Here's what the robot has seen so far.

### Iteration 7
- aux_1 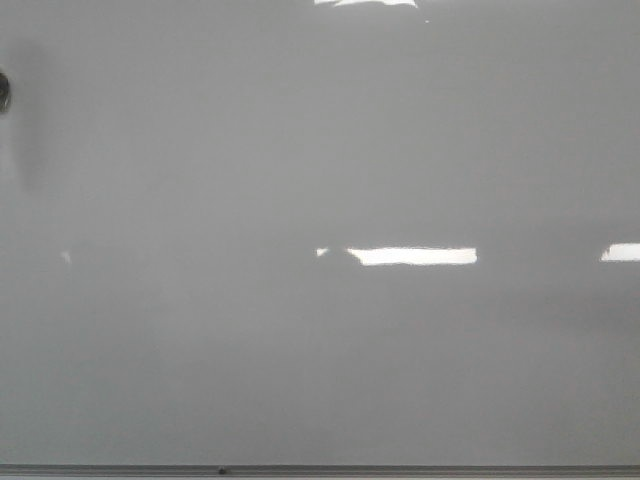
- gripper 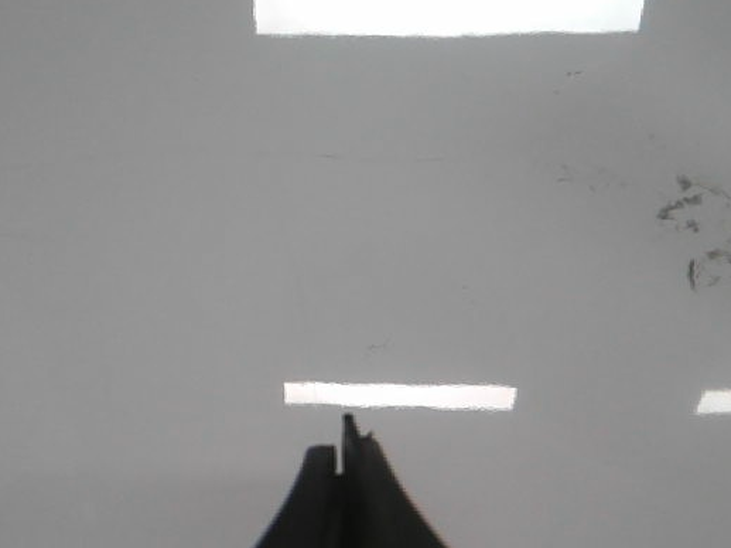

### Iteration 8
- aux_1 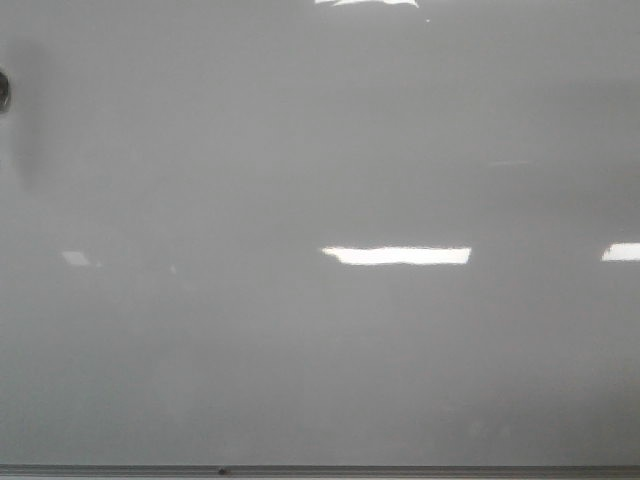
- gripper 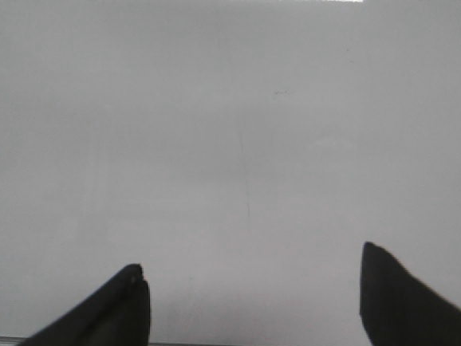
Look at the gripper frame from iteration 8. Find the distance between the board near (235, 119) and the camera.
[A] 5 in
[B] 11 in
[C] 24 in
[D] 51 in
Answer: B
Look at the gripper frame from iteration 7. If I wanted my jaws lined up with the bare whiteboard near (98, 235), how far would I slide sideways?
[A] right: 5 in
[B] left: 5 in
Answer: B
